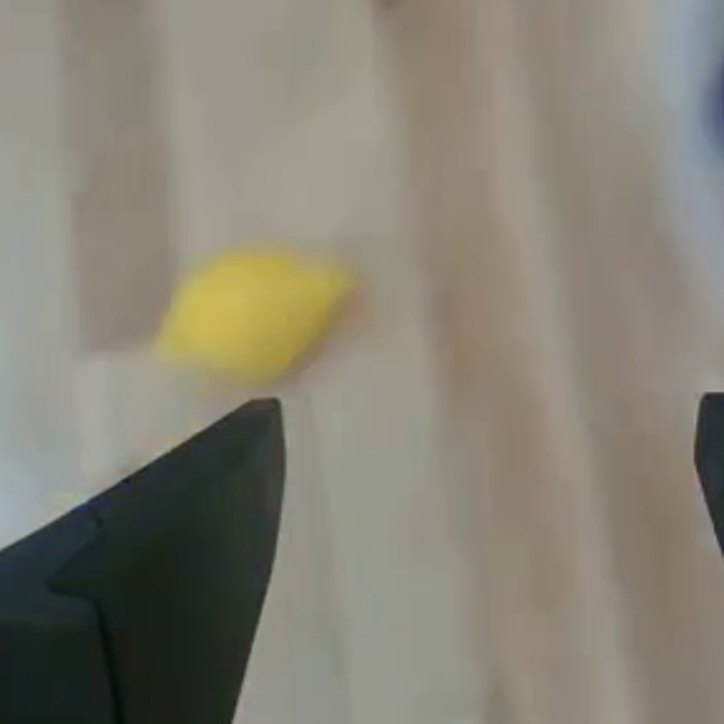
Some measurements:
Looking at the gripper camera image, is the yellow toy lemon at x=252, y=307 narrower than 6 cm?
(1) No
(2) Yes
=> 2
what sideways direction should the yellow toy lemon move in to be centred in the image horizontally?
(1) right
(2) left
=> 1
